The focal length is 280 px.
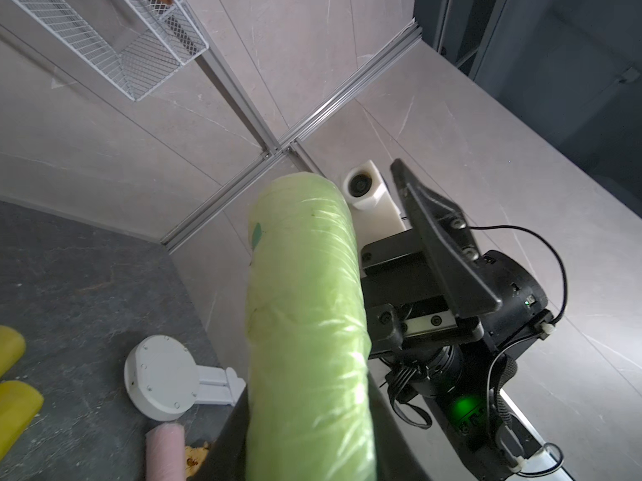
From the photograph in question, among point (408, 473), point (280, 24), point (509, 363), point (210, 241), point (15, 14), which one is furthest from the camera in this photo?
point (210, 241)

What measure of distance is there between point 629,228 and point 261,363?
876 millimetres

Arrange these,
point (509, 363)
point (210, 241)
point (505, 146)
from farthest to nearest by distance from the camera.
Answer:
point (210, 241)
point (505, 146)
point (509, 363)

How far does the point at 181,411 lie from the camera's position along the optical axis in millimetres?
438

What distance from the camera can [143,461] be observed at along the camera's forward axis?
39.6cm

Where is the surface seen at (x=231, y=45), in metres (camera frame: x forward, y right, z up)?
(0.519, -0.173, 0.348)

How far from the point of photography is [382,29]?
2.423 ft

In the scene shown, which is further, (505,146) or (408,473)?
(505,146)

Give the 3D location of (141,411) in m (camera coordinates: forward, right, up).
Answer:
(0.408, -0.264, -0.234)

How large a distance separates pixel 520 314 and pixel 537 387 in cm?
53.0

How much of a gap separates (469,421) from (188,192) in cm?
74.1

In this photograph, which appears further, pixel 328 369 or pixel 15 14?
pixel 15 14

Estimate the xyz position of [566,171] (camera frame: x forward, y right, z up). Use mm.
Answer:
(675, 570, 152)

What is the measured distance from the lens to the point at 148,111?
0.518m

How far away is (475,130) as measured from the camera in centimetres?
73.6

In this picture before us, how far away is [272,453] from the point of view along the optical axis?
62 mm

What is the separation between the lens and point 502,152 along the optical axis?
2.337ft

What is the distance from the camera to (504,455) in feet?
0.784

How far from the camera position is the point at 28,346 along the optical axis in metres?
0.352

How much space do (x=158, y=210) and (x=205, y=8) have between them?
1.514ft

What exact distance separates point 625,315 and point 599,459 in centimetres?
26.6

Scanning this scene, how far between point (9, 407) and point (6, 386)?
23 millimetres

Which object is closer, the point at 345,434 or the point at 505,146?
the point at 345,434
